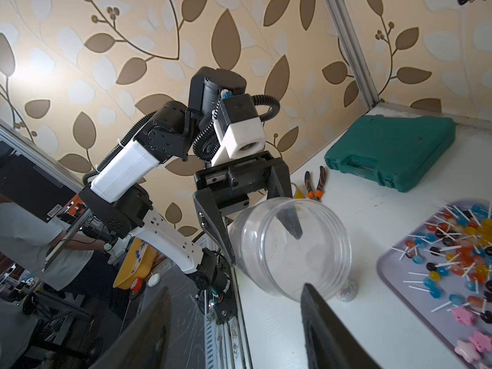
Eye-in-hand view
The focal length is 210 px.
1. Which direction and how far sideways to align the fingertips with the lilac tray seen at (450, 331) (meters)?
right: 0.323
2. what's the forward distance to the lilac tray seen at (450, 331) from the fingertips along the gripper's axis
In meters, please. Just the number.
0.120
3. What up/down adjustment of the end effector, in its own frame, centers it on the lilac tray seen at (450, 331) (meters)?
down: 0.235
